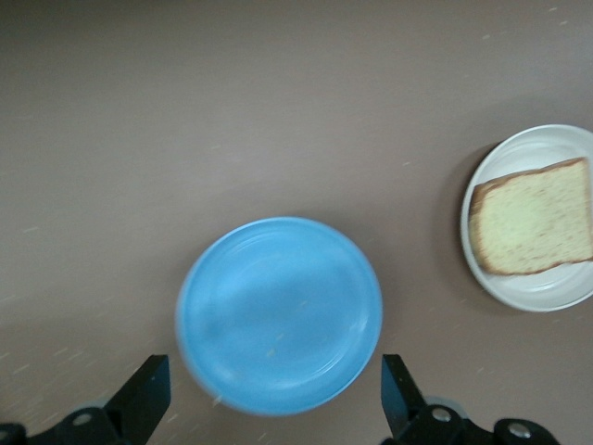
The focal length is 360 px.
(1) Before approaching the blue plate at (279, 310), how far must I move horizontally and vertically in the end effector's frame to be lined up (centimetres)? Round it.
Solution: Shift 1 cm left and 4 cm down.
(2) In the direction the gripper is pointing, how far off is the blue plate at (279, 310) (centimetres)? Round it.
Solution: Around 20 cm to go.
